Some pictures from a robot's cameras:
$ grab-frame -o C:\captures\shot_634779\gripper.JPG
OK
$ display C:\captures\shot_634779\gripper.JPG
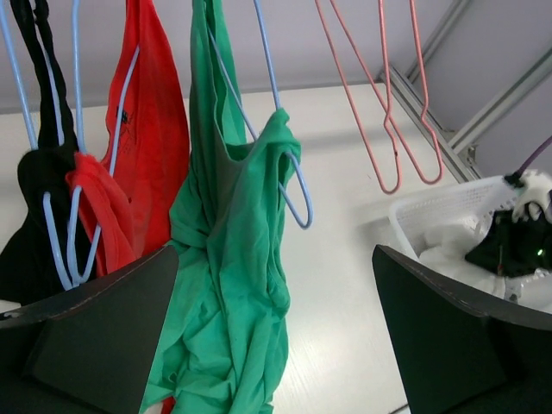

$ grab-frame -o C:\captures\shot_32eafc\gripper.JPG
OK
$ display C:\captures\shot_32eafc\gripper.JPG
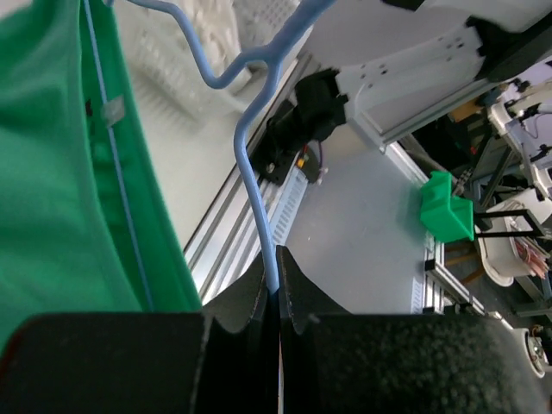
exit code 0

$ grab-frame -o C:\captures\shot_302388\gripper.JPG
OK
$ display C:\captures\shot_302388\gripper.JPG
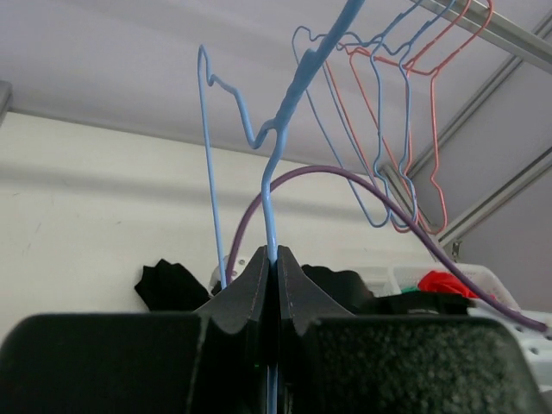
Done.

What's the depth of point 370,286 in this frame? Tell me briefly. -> The z-distance from the camera to point 370,286 is 746 mm.
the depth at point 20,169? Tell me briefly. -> Point 20,169 sits 578 mm from the camera.
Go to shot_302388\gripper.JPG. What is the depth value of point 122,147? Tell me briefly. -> The estimated depth of point 122,147 from the camera is 712 mm.
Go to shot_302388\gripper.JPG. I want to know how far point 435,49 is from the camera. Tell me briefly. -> Point 435,49 sits 805 mm from the camera.
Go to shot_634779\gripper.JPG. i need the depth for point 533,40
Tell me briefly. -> Point 533,40 sits 717 mm from the camera.
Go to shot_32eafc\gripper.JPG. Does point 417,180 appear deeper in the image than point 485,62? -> Yes.
